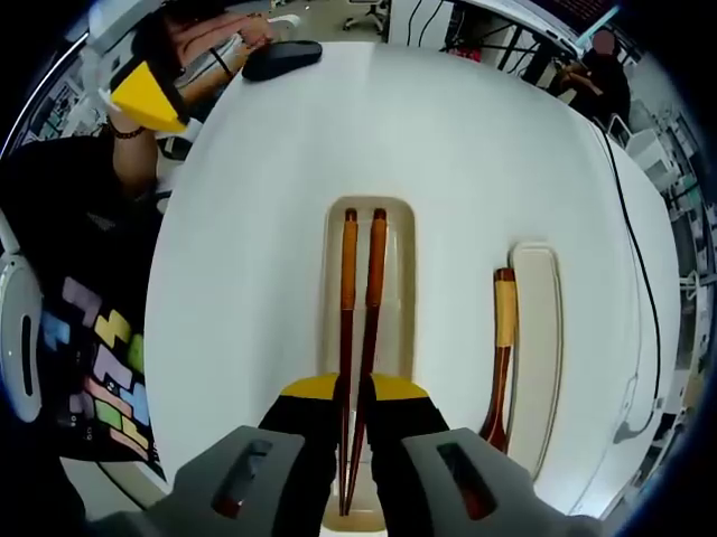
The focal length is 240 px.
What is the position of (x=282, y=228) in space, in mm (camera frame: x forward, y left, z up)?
(154, 49, 26)

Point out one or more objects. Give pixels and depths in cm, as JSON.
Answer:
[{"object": "case", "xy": [398, 224], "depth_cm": 15.0}]

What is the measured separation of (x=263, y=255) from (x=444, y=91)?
0.240 meters

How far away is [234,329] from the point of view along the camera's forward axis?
0.140m

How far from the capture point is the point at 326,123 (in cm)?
17.4

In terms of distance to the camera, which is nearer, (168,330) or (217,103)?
(168,330)

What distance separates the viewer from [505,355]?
0.130 m

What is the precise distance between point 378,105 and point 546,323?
0.772ft

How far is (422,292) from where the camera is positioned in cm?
14.5

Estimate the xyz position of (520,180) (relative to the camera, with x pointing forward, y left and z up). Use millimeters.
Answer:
(162, -148, 77)

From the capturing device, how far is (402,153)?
6.54 inches

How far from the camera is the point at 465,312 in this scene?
0.141 meters

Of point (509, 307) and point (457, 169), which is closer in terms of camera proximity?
point (509, 307)

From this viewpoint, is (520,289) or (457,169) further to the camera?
(457,169)

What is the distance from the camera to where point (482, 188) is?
160mm

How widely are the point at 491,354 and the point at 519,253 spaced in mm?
78

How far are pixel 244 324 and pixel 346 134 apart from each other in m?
0.163

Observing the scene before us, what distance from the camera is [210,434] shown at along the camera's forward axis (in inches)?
4.81
